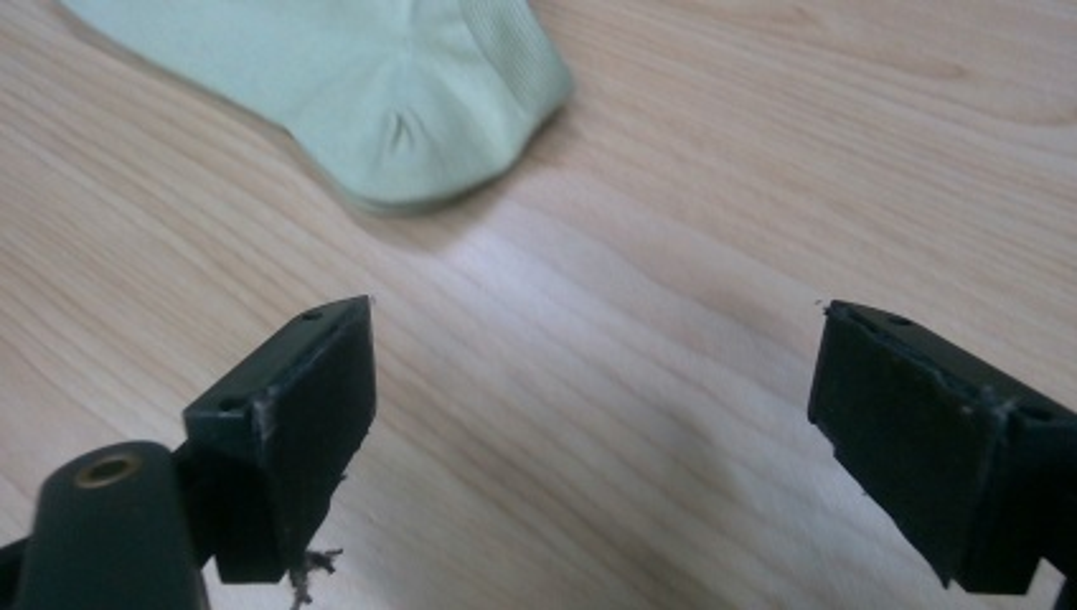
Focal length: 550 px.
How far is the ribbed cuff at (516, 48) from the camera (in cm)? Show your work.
Real span ≈ 1.8 cm
Edge pixels: (491, 65), (543, 32)
Span in the image = √((543 - 491)² + (65 - 32)²) = 62 px
Depth = focal length · real span / span in the image = 550 · 1.8 / 62 = 16.0 cm
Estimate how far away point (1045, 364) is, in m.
0.130
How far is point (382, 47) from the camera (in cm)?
17.2
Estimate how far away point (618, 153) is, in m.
0.158
